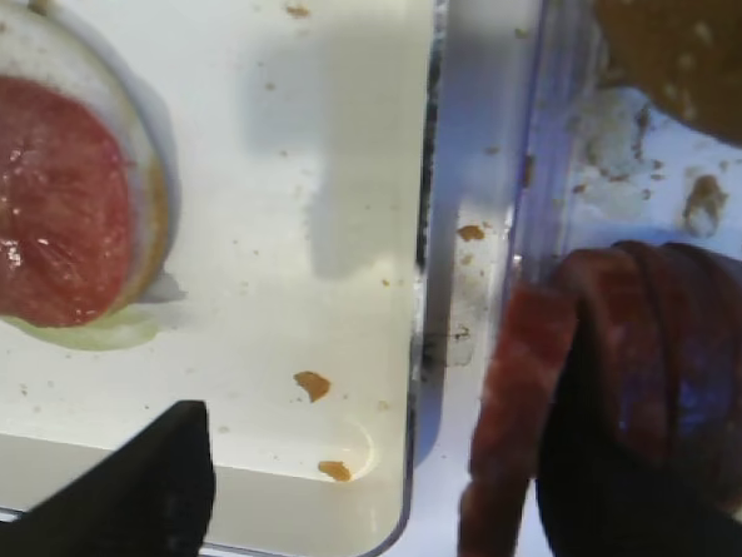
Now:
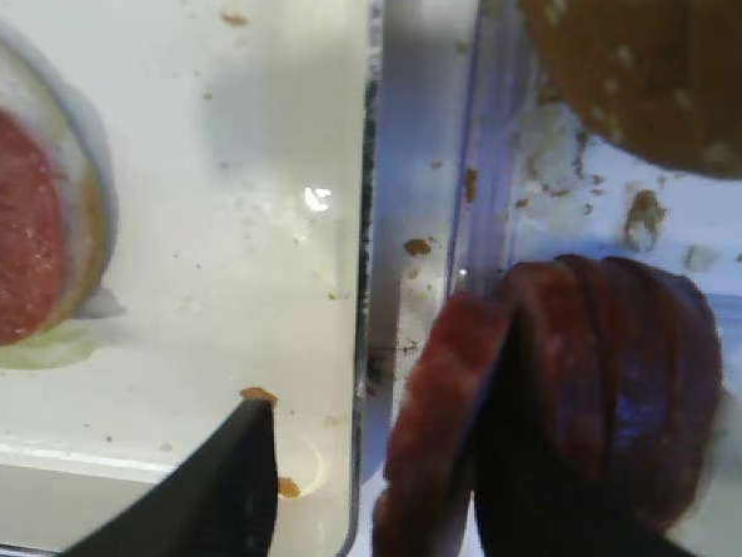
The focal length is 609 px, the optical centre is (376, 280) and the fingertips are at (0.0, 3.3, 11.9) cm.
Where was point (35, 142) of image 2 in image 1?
[108, 130]
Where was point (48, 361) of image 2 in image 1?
[113, 342]
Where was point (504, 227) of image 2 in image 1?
[561, 212]
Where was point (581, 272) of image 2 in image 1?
[641, 259]
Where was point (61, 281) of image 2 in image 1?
[129, 264]
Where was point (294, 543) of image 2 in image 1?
[343, 525]
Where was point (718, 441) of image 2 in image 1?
out of view
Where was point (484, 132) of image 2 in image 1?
[542, 117]
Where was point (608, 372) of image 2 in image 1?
[671, 359]
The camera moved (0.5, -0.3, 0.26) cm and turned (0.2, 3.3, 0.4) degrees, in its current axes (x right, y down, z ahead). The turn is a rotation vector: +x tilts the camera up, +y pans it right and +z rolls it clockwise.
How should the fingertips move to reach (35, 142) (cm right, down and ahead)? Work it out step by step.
Match in image 1: (108, 130)
Lens distortion: small
Without the rotation = (108, 130) rotated by (-0.2, -3.3, -0.4) degrees = (64, 130)
Disparity in x = 64 - 35 = 29 px
Pixels from centre = 64 - 376 = -312 px
Depth = (focal length * move right - pixels from centre * move ahead) / disparity = (609 * 0.5 - (-312) * 0.26) / 29 = (304.5 - (-81.12)) / 29 = 385.62 / 29 = 13.3 cm
Right of the camera = (x - centre x) * depth / focal length = (35 - 376) * 13.3 / 609 = -7.4 cm
Down from the camera = (y - centre y) * depth / focal length = (142 - 280) * 13.3 / 609 = -3.0 cm
Offset = (right, down, depth) - fingertips = (-7.4, -3.0, 13.3) - (0.0, 3.3, 11.9) = (-7.4, -6.3, 1.4) cm
Is that point where the fingertips would close? no
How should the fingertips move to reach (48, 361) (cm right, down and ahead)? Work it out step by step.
Match in image 1: (113, 342)
Lens distortion: small
Without the rotation = (113, 342) rotated by (-0.2, -3.3, -0.4) degrees = (71, 348)
Disparity in x = 71 - 48 = 23 px
Pixels from centre = 71 - 376 = -305 px
Depth = (focal length * move right - pixels from centre * move ahead) / disparity = (609 * 0.5 - (-305) * 0.26) / 23 = (304.5 - (-79.3)) / 23 = 383.8 / 23 = 16.7 cm
Right of the camera = (x - centre x) * depth / focal length = (48 - 376) * 16.7 / 609 = -9.0 cm
Down from the camera = (y - centre y) * depth / focal length = (361 - 280) * 16.7 / 609 = 2.2 cm
Offset = (right, down, depth) - fingertips = (-9.0, 2.2, 16.7) - (0.0, 3.3, 11.9) = (-9.0, -1.1, 4.8) cm
Is that point where the fingertips would close? no
